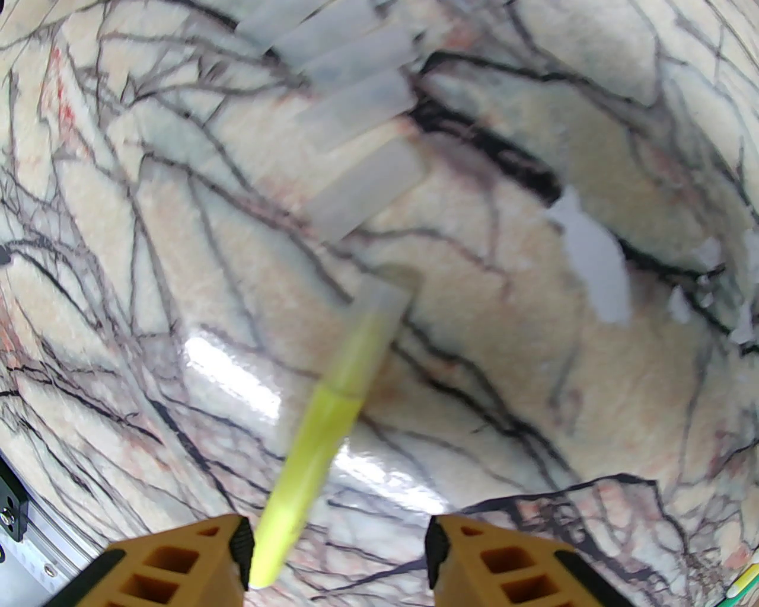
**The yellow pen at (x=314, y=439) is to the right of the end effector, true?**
No

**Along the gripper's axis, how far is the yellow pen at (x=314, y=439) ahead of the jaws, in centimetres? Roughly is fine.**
About 3 centimetres

